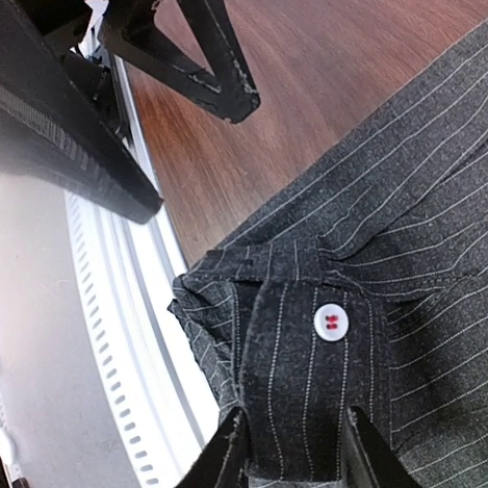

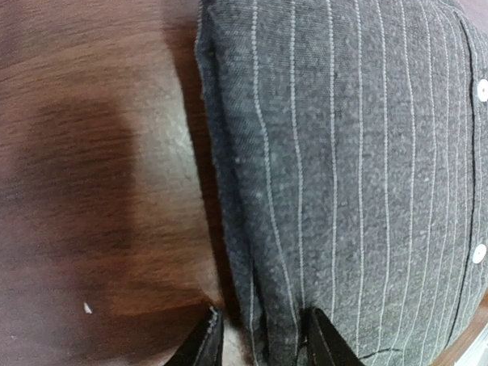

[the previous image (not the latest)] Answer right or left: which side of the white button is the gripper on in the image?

left

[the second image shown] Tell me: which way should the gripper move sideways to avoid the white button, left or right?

left

